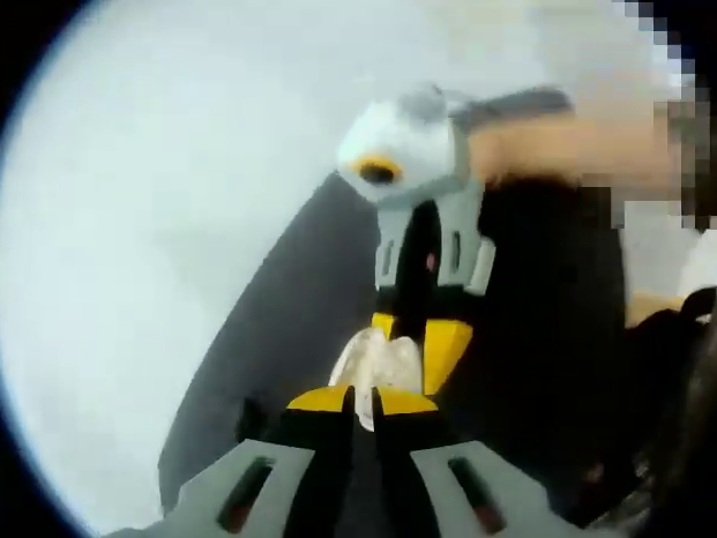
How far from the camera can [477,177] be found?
138 mm

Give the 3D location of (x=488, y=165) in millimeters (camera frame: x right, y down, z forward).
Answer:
(105, -85, 165)

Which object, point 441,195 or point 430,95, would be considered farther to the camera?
point 441,195

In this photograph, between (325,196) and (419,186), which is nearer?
(419,186)

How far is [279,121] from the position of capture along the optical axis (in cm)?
61.3

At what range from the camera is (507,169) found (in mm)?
174

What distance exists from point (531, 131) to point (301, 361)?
1.080ft

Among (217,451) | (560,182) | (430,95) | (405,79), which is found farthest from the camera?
(405,79)

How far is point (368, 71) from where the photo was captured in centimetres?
45.2

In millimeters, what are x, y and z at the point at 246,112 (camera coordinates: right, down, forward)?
(-323, -450, 542)

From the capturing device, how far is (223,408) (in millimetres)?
300

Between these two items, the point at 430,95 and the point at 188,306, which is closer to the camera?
the point at 430,95

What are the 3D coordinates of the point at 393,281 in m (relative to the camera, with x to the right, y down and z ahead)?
(0.025, 0.009, 0.175)

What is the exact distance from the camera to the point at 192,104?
17.14 inches

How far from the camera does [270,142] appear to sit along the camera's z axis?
60.9cm

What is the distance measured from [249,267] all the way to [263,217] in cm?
14.1

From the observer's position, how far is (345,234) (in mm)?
383

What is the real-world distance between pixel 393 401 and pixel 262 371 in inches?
10.42

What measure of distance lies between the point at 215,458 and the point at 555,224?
0.495 metres

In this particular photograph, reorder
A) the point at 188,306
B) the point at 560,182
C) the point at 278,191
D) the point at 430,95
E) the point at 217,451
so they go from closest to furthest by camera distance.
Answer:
the point at 430,95, the point at 560,182, the point at 217,451, the point at 188,306, the point at 278,191

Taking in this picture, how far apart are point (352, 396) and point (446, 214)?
12.1 centimetres

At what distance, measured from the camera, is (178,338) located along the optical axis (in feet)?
1.595

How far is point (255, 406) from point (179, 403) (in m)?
0.463
